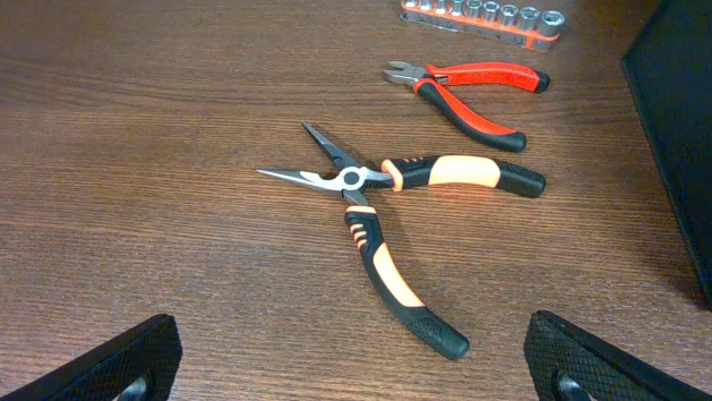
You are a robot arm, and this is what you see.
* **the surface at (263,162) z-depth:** 24.1 cm
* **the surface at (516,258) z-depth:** 19.7 cm
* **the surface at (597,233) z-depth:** 20.1 cm
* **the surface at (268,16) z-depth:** 31.9 cm
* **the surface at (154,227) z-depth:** 22.3 cm
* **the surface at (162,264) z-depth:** 21.0 cm
